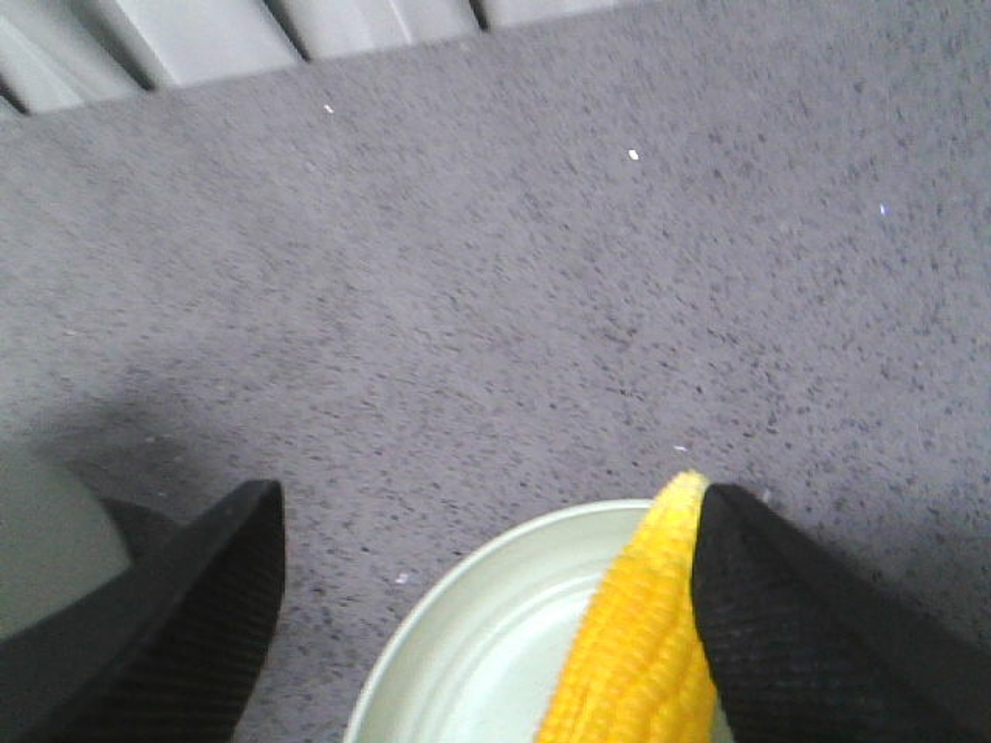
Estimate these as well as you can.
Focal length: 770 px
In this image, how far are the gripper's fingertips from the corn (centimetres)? 12.5 centimetres.
